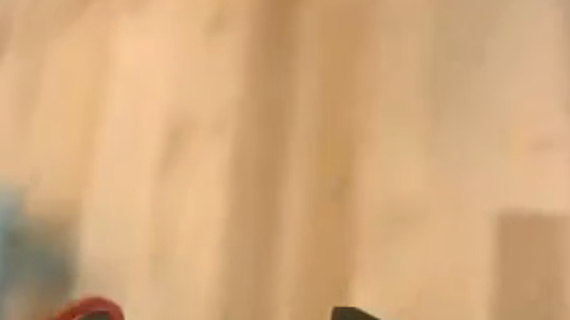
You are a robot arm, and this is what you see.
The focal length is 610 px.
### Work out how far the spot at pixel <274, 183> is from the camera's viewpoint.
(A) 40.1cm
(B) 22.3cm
(A)

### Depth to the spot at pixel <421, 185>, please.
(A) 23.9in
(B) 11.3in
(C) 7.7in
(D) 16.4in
(D)

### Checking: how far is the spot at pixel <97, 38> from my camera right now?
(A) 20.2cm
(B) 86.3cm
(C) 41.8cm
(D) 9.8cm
(C)

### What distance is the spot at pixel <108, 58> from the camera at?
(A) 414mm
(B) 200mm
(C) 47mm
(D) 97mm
(A)

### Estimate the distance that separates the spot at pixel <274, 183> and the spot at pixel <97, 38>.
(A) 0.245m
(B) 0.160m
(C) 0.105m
(B)

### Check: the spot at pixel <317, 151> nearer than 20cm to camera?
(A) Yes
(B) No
(B)

